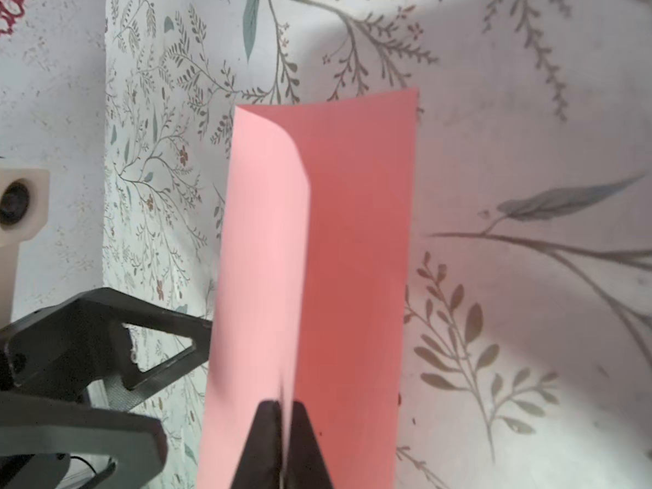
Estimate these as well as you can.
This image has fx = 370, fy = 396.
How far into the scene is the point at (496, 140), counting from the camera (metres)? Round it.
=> 0.10 meters
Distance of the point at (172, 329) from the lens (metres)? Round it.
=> 0.19 meters
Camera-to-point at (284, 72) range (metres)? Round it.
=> 0.17 meters
